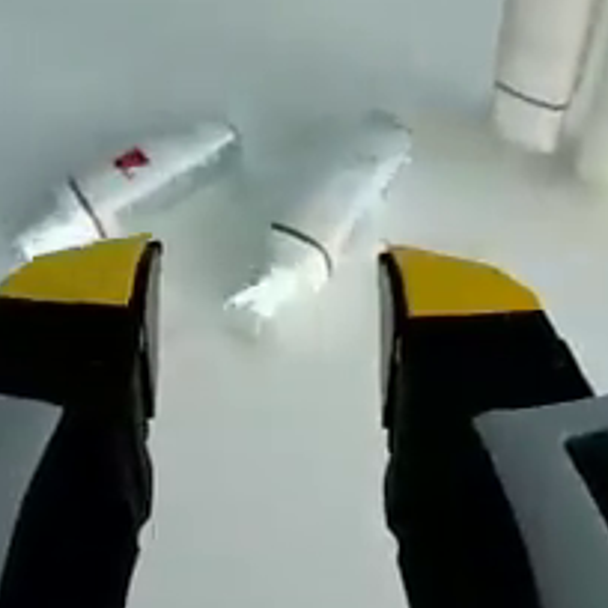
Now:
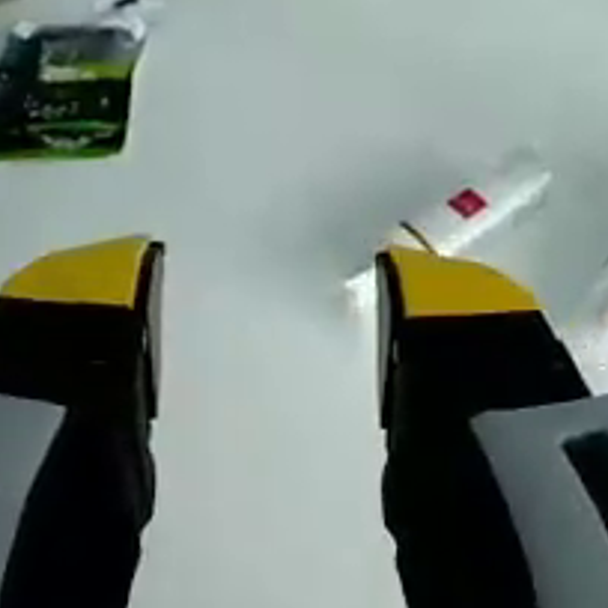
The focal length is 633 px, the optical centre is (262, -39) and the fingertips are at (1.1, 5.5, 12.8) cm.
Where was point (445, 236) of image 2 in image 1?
[104, 197]
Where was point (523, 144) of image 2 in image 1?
[220, 105]
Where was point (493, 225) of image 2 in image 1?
[159, 186]
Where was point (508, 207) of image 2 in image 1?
[176, 168]
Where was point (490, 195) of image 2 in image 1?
[156, 155]
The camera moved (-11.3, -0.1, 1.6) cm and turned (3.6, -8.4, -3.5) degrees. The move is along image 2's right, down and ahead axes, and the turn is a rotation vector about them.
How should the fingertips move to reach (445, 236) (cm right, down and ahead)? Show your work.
In image 1: (104, 197)
Lens distortion: too large to triangulate
Estimated depth ≈ 23.9 cm
Right of the camera ≈ 7.6 cm
Down from the camera ≈ 11.5 cm
Offset = (right, down, depth) - fingertips = (7.6, 11.5, 23.9) - (1.1, 5.5, 12.8) = (6.5, 6.0, 11.1) cm
Is that point where the fingertips would close? no
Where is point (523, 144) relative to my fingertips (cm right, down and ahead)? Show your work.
In image 1: (220, 105)
Lens distortion: too large to triangulate
Estimated depth ≈ 31.8 cm
Right of the camera ≈ 14.4 cm
Down from the camera ≈ 10.1 cm
Offset = (right, down, depth) - fingertips = (14.4, 10.1, 31.8) - (1.1, 5.5, 12.8) = (13.3, 4.6, 19.0) cm
Is that point where the fingertips would close? no
